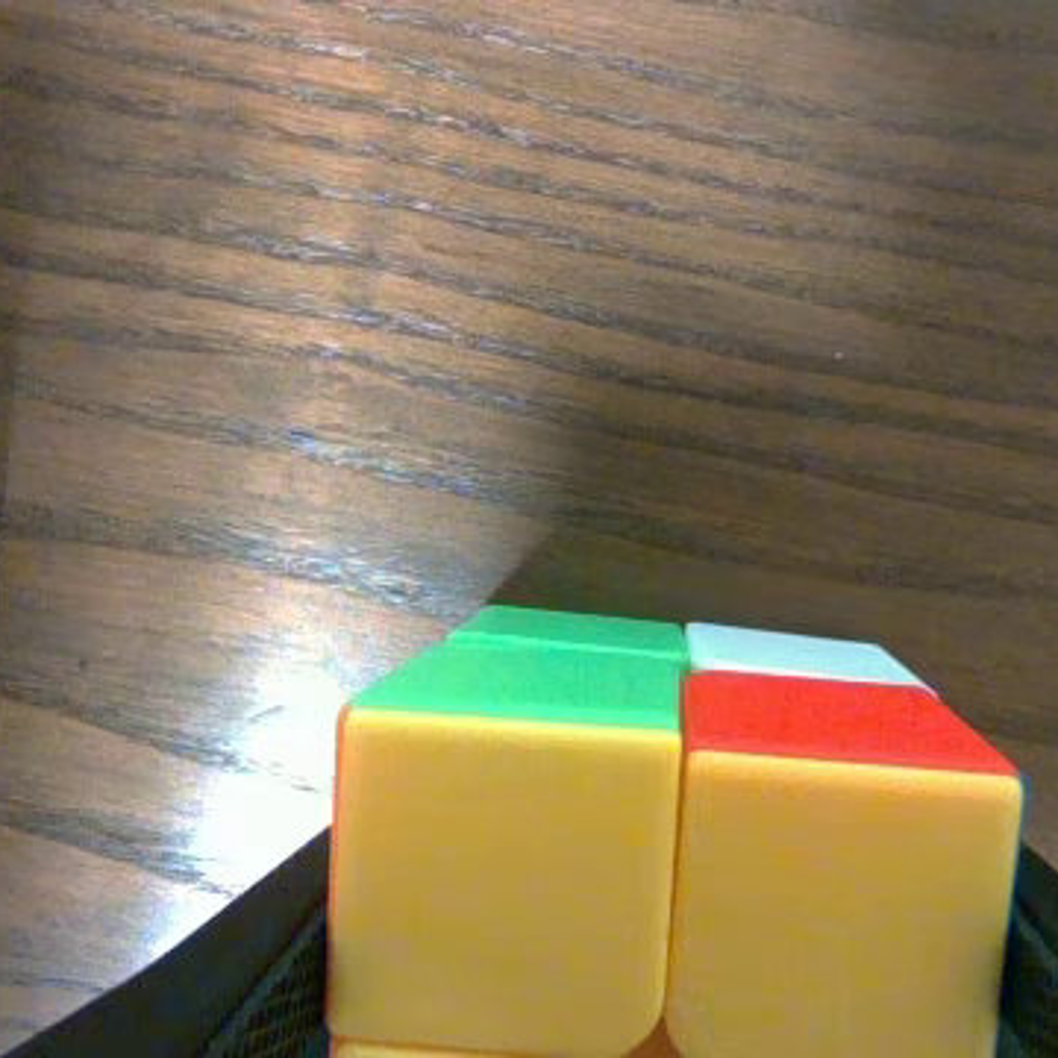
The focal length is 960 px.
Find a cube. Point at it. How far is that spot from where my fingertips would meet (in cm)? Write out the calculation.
Where the fingertips would meet: pixel (656, 875), depth ~ 9.5 cm
Cube: pixel (853, 797), depth ~ 6.9 cm
Forward = object depth - fingertip depth = 6.9 - 9.5 = -2.6 cm
Right of the fingertips ~ 1.4 cm
Down from the fingertips ~ -1.5 cm
Straight-line distance = sqrt(forward**2 + right**2 + down**2) = sqrt((-2.6)**2 + 1.4**2 + (-1.5)**2) = 3.3 cm
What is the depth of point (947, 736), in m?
0.078
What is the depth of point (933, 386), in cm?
11.9
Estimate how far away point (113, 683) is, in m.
0.116
